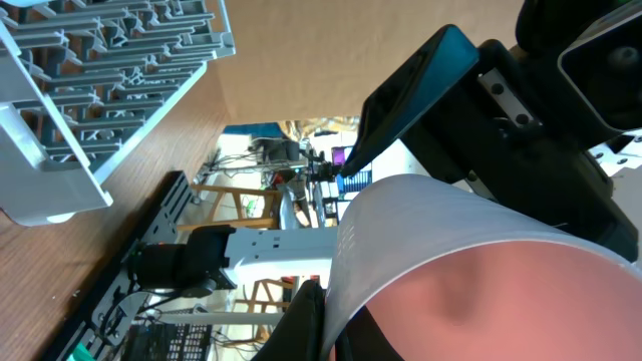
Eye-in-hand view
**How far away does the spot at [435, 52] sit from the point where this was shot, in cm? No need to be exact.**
Approximately 14 centimeters.

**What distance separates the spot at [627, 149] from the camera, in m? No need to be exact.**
Roughly 0.22 meters.

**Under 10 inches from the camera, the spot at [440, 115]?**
yep

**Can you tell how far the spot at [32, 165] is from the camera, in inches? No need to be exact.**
11 inches.

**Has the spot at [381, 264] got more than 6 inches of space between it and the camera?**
nope

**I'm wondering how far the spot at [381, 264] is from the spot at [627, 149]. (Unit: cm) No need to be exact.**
Straight line: 25 centimeters.

